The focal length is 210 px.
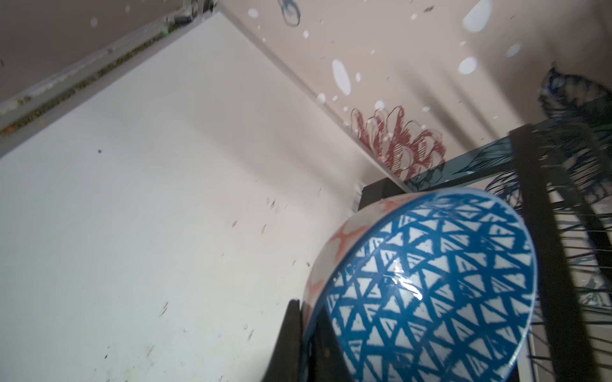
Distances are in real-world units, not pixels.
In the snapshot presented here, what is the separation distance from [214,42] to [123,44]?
0.126 metres

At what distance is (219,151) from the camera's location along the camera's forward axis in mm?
296

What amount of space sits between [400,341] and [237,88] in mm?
353

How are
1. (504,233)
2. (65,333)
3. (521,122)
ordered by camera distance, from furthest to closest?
(521,122) > (65,333) > (504,233)

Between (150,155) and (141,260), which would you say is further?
(150,155)

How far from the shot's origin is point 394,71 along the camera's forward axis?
1.223 feet

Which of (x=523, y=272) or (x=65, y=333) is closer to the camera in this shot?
(x=523, y=272)

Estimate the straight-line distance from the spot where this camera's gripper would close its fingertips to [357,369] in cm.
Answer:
4.7

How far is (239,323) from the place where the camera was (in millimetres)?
252

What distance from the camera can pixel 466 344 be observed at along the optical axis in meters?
0.112

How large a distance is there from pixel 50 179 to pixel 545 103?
63.4 centimetres

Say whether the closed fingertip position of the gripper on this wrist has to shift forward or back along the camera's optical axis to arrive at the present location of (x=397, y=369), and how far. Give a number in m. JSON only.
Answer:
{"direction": "forward", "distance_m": 0.019}

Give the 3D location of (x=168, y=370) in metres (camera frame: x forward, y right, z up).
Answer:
(0.210, -0.133, -0.168)

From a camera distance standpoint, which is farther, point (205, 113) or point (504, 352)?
point (205, 113)

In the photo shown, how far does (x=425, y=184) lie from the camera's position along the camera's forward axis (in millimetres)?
526

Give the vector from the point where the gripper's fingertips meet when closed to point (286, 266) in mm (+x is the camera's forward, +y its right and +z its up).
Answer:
(206, -25, -54)

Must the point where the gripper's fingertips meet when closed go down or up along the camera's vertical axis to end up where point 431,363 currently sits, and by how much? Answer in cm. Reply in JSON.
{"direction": "down", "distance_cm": 3.7}

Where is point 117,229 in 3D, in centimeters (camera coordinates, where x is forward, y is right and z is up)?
(21.8, -19.1, -4.1)

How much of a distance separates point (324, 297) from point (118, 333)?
0.782 feet

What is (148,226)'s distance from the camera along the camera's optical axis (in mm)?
232

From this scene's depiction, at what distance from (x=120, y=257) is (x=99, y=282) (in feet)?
0.078

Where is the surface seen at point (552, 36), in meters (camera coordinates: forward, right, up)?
(0.276, 0.319, 0.180)

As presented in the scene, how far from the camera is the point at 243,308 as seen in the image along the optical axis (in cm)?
25.9

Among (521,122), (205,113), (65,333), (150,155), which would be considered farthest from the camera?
(521,122)

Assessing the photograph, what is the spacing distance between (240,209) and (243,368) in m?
0.171

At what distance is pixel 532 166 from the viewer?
19.3 centimetres

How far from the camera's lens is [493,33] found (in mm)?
293
